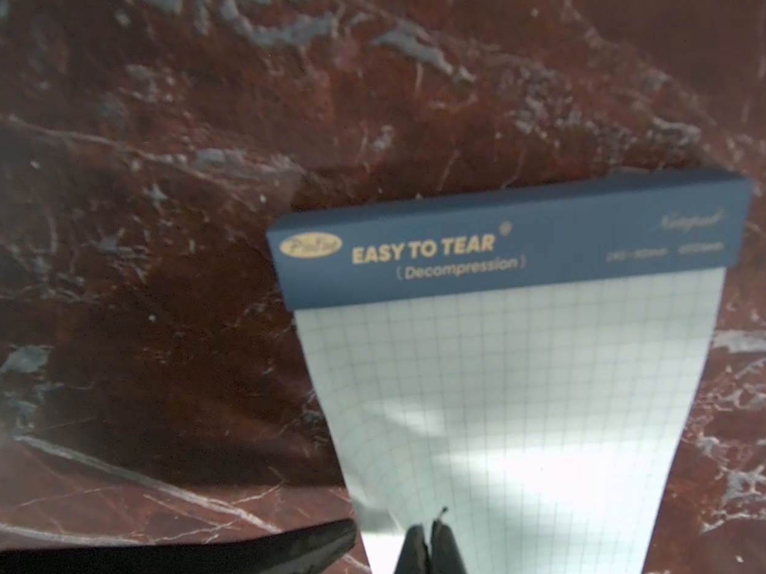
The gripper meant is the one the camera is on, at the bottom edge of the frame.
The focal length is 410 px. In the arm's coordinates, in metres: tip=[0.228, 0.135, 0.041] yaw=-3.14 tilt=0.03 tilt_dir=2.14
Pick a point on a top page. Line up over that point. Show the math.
Top page: at (509, 407)
Spot straight below the gripper: (427, 439)
Error right in the picture ≈ 0.023 m
Error up in the picture ≈ 0.012 m
Picture right, in the arm's axes = (cos(yaw), sin(yaw)) = (cos(-3.14), sin(-3.14)) = (-1.000, -0.002)
Picture up, in the arm's axes = (-sin(yaw), cos(yaw)) = (0.002, -1.000)
Move = error right × picture right + error up × picture up = 0.023 × (-1.000, -0.002) + 0.012 × (0.002, -1.000) = (-0.023, -0.012) m
Goal = tip + move = (0.228, 0.135) + (-0.023, -0.012) = (0.205, 0.123) m
Distance to move = √((-0.023)² + (-0.012)²) = 0.026 m
Lined up already (within 0.02 m)? 0.026 ≥ 0.02, so no
